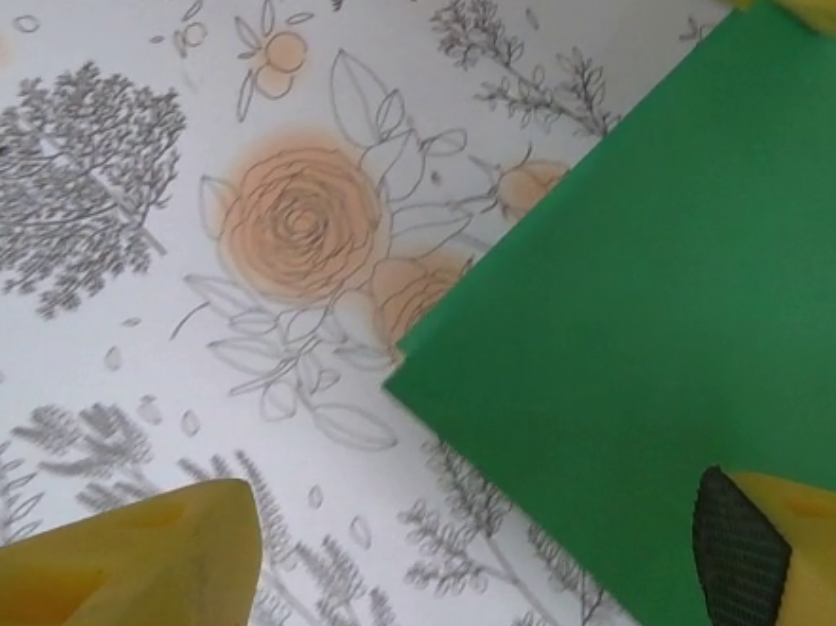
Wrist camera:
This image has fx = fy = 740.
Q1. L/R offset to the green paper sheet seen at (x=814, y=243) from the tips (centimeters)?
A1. 5.8 to the right

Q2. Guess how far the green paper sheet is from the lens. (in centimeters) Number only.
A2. 12.6

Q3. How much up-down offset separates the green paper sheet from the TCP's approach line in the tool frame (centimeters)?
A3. 1.6 up

